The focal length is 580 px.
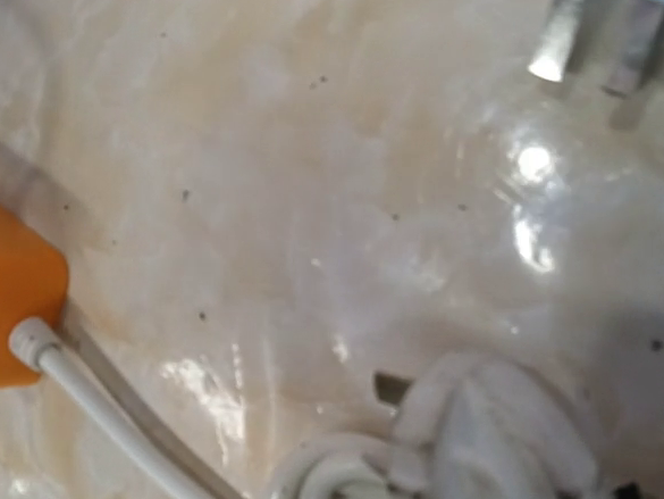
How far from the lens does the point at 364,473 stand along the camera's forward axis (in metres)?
0.11

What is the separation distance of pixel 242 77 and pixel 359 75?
0.03 m

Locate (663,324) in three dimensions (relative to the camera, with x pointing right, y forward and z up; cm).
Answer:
(6.4, 10.3, -1.4)

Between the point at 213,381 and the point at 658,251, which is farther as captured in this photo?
the point at 213,381

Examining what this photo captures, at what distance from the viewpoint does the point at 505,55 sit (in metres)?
0.12

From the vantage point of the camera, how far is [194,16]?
156mm

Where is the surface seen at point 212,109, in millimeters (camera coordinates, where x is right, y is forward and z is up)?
(-32, 151, 37)

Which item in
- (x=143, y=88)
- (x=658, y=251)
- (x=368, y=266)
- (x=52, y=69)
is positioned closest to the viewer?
(x=658, y=251)

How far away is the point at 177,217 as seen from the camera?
154 mm

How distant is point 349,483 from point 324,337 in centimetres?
3.4

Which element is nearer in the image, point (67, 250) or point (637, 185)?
point (637, 185)

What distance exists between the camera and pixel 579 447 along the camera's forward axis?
0.330 ft

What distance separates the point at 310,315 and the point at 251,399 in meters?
0.03

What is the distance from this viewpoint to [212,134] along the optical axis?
0.15 m

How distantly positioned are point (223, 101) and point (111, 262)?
58 mm

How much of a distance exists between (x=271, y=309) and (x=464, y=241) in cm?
4.9

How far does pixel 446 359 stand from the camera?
4.72 inches

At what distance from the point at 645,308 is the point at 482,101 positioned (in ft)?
0.18

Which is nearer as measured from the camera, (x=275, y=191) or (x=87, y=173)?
(x=275, y=191)

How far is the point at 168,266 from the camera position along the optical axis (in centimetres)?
15.5

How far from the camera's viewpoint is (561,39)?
113 millimetres

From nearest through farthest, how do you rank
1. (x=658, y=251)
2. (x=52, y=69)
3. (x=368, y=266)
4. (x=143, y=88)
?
(x=658, y=251), (x=368, y=266), (x=143, y=88), (x=52, y=69)

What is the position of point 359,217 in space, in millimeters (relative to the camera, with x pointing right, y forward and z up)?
(6, 131, 7)
